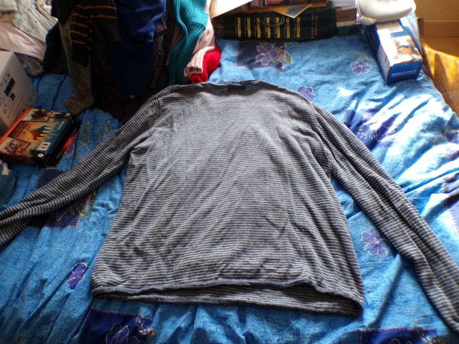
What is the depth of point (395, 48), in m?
0.99
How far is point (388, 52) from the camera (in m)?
0.99
